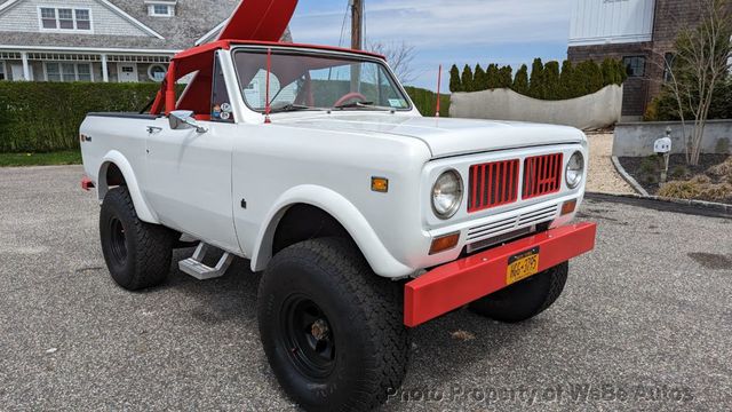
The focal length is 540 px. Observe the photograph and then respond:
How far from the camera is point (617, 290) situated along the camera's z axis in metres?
4.48

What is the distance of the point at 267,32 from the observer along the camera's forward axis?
4.42m

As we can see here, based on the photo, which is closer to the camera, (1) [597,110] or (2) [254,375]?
(2) [254,375]

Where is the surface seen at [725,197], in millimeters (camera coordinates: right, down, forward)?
(5335, -127, 8055)

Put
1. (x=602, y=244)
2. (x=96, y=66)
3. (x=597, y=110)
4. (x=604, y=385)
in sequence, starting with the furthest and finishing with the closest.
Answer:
(x=96, y=66), (x=597, y=110), (x=602, y=244), (x=604, y=385)

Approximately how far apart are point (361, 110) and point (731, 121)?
9.95 meters

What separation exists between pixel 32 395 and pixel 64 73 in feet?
88.1

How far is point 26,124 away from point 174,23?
535 inches

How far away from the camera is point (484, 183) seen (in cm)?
255

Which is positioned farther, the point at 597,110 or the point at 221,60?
the point at 597,110

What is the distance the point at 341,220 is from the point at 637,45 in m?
21.1

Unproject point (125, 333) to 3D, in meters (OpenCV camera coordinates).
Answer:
(-1.60, 0.85, 3.61)

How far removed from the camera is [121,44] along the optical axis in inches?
960

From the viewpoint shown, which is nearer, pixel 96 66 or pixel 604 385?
pixel 604 385

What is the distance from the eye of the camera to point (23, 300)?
4203 mm

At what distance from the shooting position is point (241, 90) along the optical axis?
335 centimetres

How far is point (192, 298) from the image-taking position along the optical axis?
4254 mm

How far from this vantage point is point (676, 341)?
3.52m

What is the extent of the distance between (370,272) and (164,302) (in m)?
2.34

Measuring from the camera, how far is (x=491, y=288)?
2564 mm

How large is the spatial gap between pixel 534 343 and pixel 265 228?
189 centimetres

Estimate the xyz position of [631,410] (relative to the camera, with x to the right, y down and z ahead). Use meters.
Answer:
(1.34, 1.03, 2.74)

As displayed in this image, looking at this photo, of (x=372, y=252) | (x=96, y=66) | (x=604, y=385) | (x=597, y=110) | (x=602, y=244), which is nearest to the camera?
(x=372, y=252)
